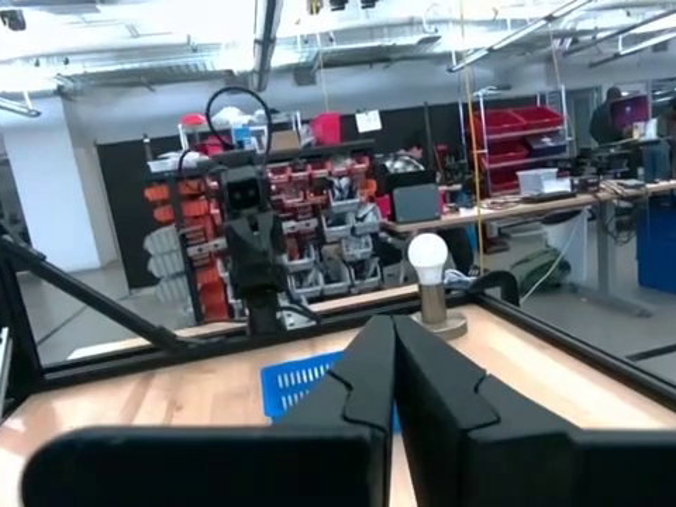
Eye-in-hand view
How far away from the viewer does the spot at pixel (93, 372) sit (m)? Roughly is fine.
~0.7 m.

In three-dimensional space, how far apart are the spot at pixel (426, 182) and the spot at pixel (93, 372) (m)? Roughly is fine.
~1.9 m.

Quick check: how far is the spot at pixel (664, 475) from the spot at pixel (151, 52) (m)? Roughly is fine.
~4.9 m.

